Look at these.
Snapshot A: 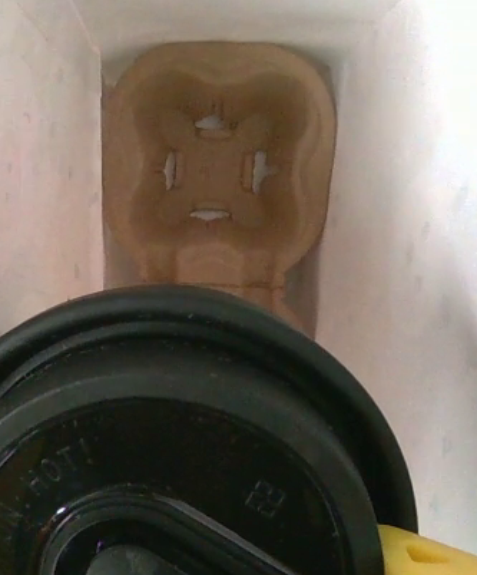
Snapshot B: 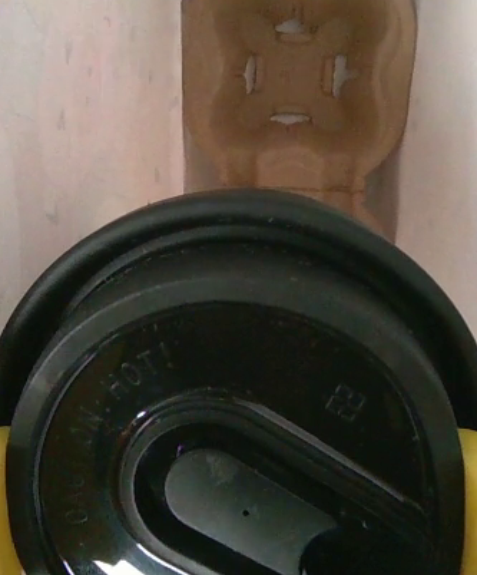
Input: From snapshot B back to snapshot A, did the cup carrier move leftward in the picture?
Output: yes
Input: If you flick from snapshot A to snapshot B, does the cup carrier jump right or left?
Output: right
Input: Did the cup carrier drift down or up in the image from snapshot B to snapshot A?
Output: down
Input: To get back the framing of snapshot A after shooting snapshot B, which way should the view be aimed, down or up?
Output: up
